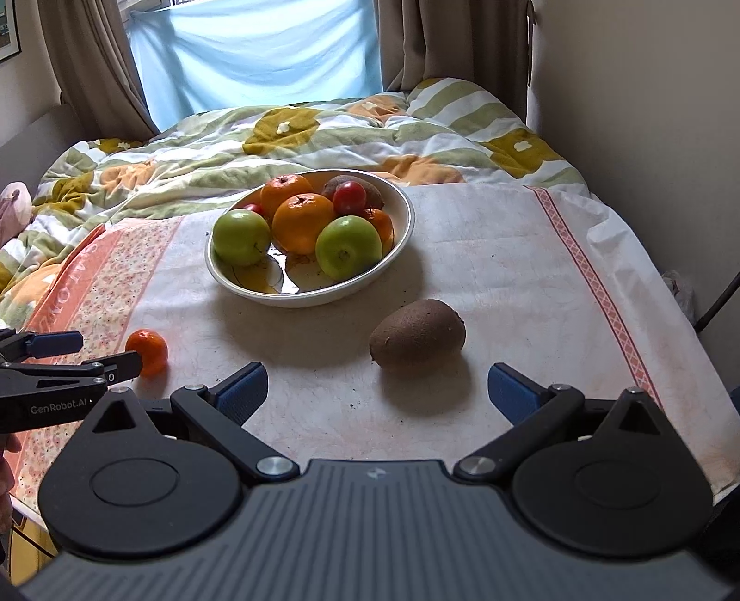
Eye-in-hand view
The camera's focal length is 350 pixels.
narrower than 3 cm, the kiwi at (425, 332)?
no
How long is the kiwi at (425, 332) in reality? (in cm)
approximately 6.4 cm
Which of these is closer to the viewer: the cloth at (556, 291) or the kiwi at (425, 332)?
the kiwi
How far away does the small orange at (301, 217) sit from the point where this was shot? (in cm)
approximately 28.7 cm
